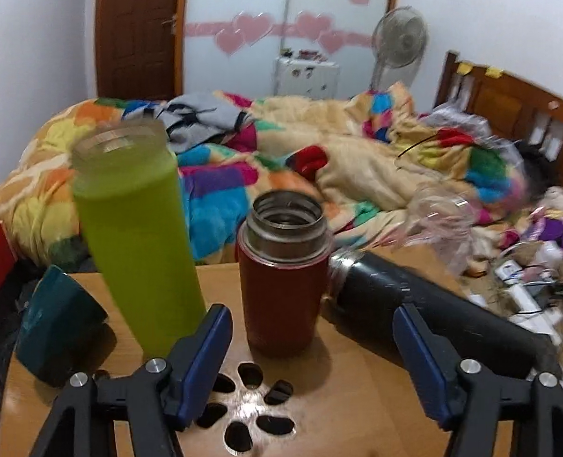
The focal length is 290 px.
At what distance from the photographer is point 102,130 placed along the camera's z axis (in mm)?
120

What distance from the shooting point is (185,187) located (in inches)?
18.90

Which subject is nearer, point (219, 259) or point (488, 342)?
point (488, 342)

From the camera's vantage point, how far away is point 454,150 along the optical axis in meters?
0.642

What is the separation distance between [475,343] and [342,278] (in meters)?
0.123

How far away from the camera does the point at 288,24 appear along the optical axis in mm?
1647

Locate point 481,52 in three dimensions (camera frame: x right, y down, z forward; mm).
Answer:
(1002, -937, 1014)

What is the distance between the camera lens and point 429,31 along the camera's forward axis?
134.6 cm

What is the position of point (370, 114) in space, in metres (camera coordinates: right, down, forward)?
(0.296, -0.390, 0.895)

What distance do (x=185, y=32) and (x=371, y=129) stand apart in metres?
1.561

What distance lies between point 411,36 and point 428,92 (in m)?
0.384

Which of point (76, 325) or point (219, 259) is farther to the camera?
point (219, 259)

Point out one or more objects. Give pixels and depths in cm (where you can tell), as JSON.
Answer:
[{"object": "red thermos", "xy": [282, 279], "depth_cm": 16.6}, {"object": "flower-shaped cutout", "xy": [247, 405], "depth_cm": 18.7}, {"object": "tall green bottle", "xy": [140, 232], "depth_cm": 12.9}, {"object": "teal box", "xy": [55, 321]}, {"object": "small wooden table", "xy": [360, 447], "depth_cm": 15.8}, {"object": "black flask", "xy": [430, 312], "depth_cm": 19.5}]

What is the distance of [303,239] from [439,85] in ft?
5.494

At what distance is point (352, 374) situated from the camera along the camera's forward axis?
21.1 cm

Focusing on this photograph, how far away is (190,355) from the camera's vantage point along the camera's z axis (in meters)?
0.077

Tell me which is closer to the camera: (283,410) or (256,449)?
(256,449)

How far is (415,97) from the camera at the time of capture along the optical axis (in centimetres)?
163.9
